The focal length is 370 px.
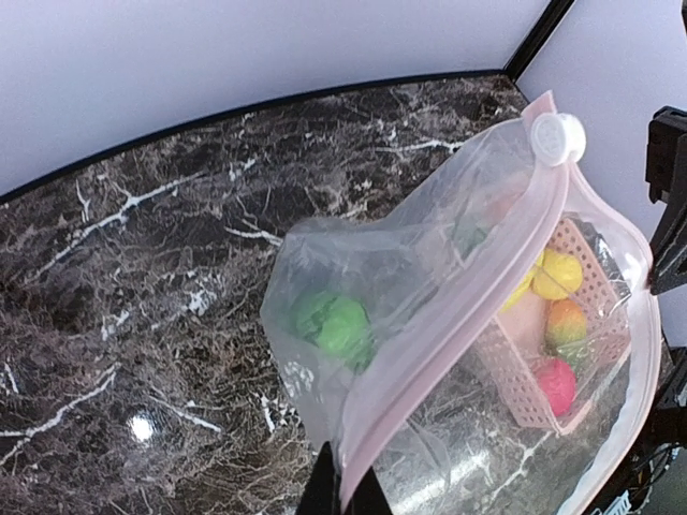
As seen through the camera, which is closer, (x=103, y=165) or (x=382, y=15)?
(x=103, y=165)

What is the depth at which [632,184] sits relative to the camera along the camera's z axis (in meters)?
0.541

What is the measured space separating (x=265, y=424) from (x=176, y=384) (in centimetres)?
10.4

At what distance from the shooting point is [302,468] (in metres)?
0.343

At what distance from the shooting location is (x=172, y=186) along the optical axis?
0.434 meters

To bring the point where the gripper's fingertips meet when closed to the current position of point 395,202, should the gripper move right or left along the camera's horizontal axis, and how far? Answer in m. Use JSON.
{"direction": "right", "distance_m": 0.079}

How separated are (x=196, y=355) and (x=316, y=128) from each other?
1.132 ft

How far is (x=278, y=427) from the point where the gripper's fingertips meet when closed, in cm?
29.6

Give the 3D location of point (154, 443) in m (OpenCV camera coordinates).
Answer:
(-0.190, 0.194, 0.323)

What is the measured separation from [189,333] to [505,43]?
773 millimetres

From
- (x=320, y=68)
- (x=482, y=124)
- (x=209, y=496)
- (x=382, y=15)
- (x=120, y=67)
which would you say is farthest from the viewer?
(x=482, y=124)

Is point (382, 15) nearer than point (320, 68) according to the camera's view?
Yes

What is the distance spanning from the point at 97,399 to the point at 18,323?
0.147m

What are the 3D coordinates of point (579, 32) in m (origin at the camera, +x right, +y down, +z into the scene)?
(0.491, -0.455, 0.527)

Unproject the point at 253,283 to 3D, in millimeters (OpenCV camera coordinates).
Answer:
(-91, 28, 409)

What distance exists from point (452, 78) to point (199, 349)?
2.057ft

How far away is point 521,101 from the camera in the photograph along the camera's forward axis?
0.643m

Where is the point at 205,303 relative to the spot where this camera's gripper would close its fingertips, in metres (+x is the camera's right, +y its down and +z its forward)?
(-0.145, -0.005, 0.298)

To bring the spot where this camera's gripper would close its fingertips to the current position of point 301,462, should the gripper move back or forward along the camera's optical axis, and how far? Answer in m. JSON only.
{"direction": "forward", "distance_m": 0.253}

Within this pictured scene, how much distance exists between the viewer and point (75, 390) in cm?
32.3

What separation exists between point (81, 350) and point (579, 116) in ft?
3.030

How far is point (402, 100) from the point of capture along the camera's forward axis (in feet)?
1.852

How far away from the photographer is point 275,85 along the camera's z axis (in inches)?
20.23

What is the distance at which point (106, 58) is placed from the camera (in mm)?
332

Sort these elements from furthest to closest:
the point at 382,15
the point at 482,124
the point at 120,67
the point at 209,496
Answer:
the point at 482,124 → the point at 382,15 → the point at 120,67 → the point at 209,496

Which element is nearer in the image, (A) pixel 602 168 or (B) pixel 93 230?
(B) pixel 93 230

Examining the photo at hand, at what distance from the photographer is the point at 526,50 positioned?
25.16 inches
